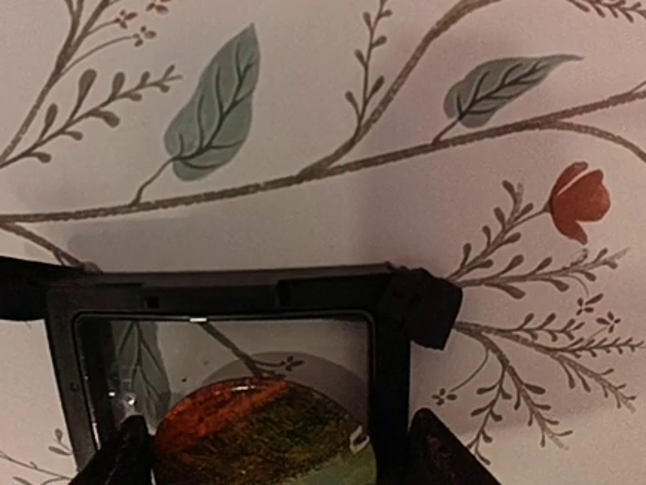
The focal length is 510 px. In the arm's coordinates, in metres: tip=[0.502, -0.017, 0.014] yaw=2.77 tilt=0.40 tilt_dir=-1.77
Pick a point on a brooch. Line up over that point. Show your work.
Brooch: at (262, 455)
Where the gripper would land: (278, 436)
Error right in the picture ≈ -0.001 m
Error up in the picture ≈ 0.004 m
Picture right, in the arm's axes = (cos(yaw), sin(yaw)) = (cos(2.77), sin(2.77)) = (-0.932, 0.363)
Picture up, in the arm's axes = (-sin(yaw), cos(yaw)) = (-0.363, -0.932)
Move = error right × picture right + error up × picture up = -0.001 × (-0.932, 0.363) + 0.004 × (-0.363, -0.932) = (-0.001, -0.004) m
New position = tip + move = (0.502, -0.017) + (-0.001, -0.004) = (0.501, -0.021) m
Distance to move = √((-0.001)² + (-0.004)²) = 0.004 m
Lined up to begin with (within 0.02 m)? 0.004 < 0.02, so yes
